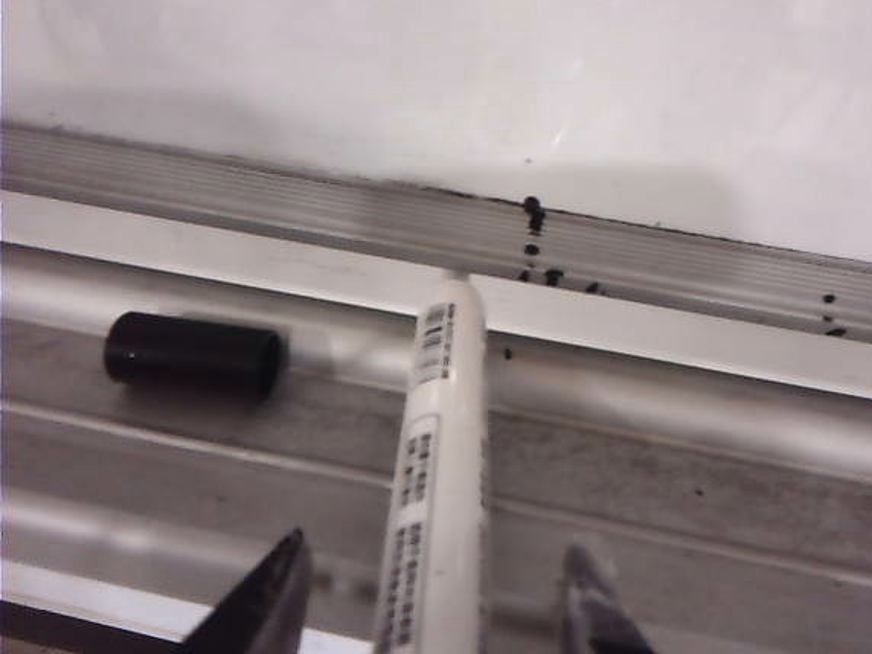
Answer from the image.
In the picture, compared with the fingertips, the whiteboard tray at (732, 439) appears higher.
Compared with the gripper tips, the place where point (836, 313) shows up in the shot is higher.
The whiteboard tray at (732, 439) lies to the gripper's right.
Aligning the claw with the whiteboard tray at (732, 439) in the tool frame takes 5.8 cm right and 2.4 cm down.
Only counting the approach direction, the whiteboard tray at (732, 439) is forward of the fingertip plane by 4.9 cm.
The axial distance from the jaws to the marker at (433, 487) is 1.0 cm.
